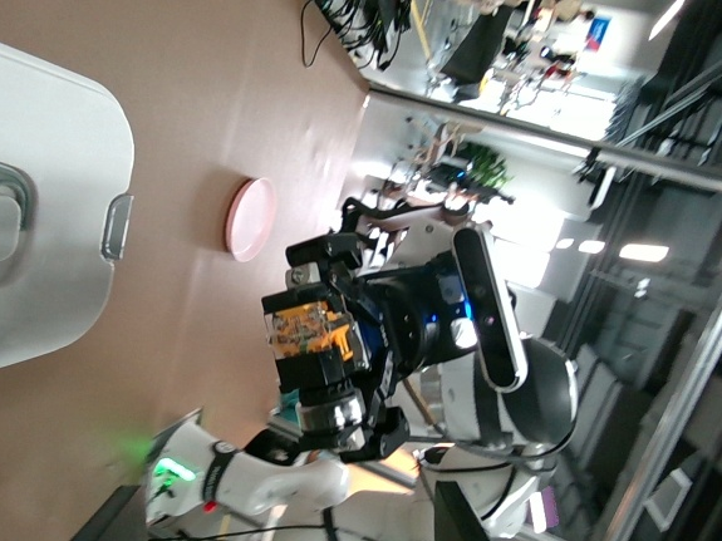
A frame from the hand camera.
**Question:** If the gripper were to line up with the box at (19, 289), would it shift left or right?
**Answer:** left

**Question:** how much sideways and how much vertical for the gripper to target the switch at (310, 342)
**Answer:** right 0.3 centimetres; up 3.4 centimetres

**Question:** How far forward must the end effector still travel before its fingertips draw even with the switch at (310, 342)?
**Answer:** 10.2 centimetres

**Question:** what's the forward distance to the box at (19, 289) from the fingertips along the approach axis
**Answer:** 23.4 centimetres

**Question:** Relative to the claw's center line in the wrist camera, how far up or down is the box at (19, 289)?
**Answer:** up 5.6 centimetres

